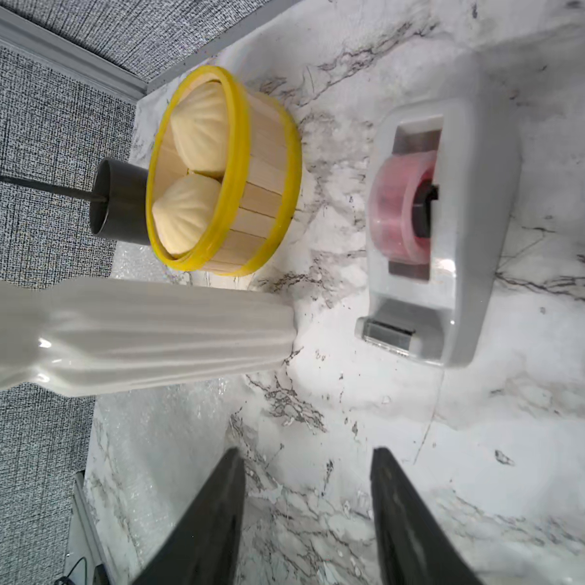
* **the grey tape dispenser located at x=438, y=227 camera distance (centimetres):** 14.3
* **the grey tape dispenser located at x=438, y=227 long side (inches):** 6.4
